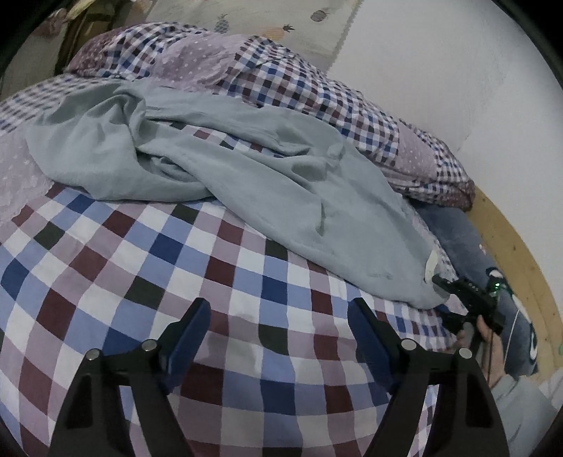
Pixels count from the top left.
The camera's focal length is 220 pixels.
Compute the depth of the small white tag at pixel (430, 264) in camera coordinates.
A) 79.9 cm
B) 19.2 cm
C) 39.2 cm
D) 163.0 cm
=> C) 39.2 cm
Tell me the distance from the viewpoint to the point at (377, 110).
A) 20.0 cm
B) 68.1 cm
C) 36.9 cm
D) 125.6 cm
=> B) 68.1 cm
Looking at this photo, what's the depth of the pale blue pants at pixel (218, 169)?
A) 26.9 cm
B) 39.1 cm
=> A) 26.9 cm
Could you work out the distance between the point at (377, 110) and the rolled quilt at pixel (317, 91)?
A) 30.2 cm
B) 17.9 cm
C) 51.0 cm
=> A) 30.2 cm
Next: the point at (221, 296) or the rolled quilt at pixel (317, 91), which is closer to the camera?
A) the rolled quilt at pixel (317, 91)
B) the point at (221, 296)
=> B) the point at (221, 296)
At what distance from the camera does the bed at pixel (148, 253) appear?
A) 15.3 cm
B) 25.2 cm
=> A) 15.3 cm
